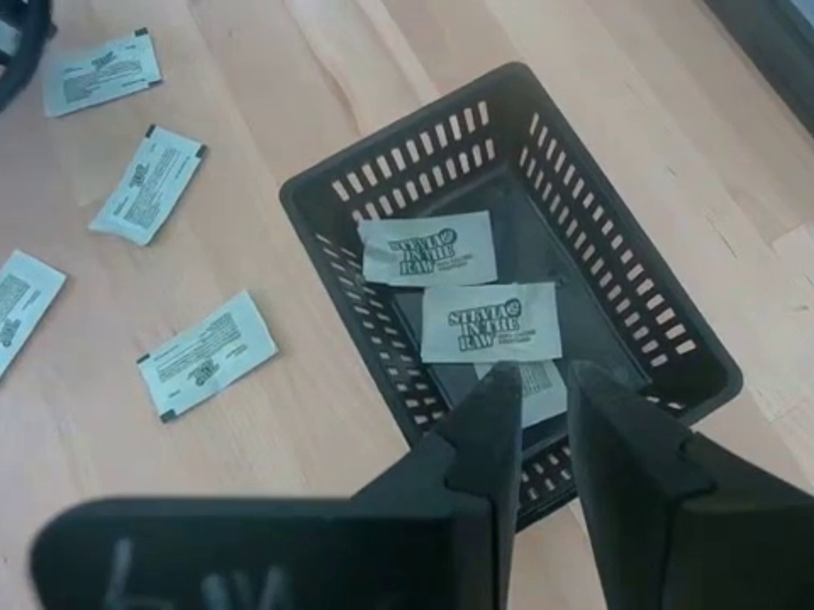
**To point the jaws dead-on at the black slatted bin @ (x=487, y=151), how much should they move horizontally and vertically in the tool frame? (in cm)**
Left by 0.9 centimetres, up by 3.2 centimetres.

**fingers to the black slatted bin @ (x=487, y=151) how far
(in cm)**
About 17.4 centimetres.

